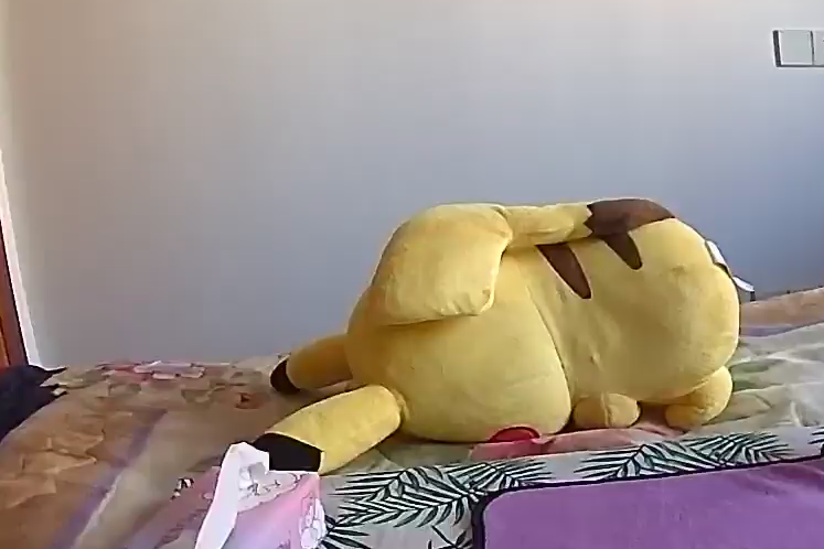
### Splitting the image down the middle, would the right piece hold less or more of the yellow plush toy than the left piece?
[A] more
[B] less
A

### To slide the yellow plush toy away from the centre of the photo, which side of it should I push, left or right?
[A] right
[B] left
B

